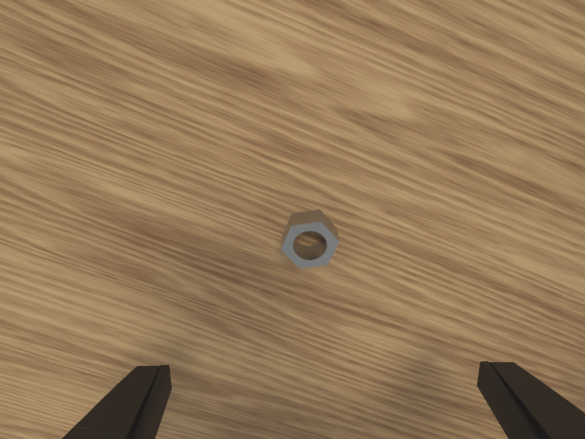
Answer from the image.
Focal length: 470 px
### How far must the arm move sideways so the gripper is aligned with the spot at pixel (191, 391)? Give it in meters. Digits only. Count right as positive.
-0.049

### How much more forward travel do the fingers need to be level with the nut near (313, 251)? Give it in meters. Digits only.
0.036

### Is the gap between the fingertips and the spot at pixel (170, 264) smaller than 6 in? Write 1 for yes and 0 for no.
1

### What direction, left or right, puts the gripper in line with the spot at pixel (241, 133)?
left

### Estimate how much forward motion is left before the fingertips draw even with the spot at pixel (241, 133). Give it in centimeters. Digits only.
3.4

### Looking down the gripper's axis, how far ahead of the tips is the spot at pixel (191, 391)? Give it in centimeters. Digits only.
5.3

